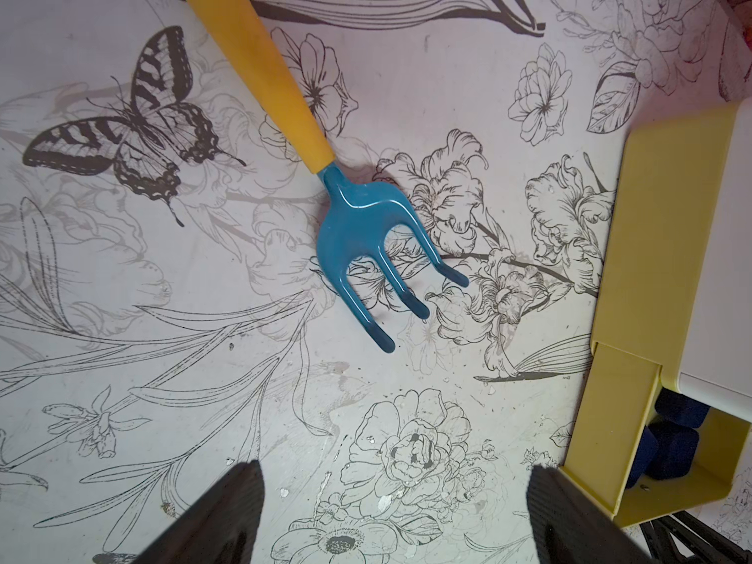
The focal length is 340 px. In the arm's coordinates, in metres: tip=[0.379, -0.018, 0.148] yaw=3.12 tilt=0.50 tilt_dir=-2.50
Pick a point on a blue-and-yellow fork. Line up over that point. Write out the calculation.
Blue-and-yellow fork: pixel (365, 227)
Going straight down, the gripper lands at: (314, 340)
Offset right in the picture ~ 0.033 m
Offset up in the picture ~ 0.069 m
Picture right, in the arm's axes = (cos(yaw), sin(yaw)) = (cos(3.12), sin(3.12)) = (-1.000, 0.022)
Picture up, in the arm's axes = (-sin(yaw), cos(yaw)) = (-0.022, -1.000)
Move = offset right * picture right + offset up * picture up = 0.033 * (-1.000, 0.022) + 0.069 * (-0.022, -1.000) = (-0.035, -0.068) m
Target = tip + move = (0.379, -0.018) + (-0.035, -0.068) = (0.344, -0.086) m
Length of the move = sqrt((-0.035)**2 + (-0.068)**2) = 0.076 m
Lined up before the move (within 0.02 m)? 0.076 >= 0.02, so no
